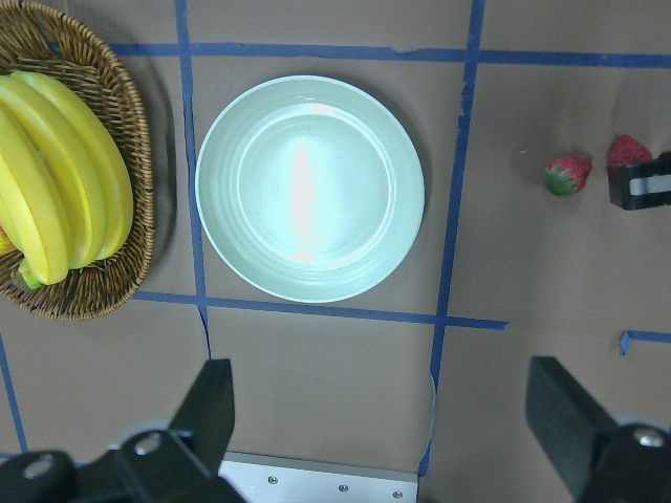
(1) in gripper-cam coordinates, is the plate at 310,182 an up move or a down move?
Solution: up
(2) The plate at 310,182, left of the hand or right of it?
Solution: left
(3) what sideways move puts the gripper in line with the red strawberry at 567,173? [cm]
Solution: 15.9 to the right
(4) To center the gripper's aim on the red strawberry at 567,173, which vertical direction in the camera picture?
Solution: up
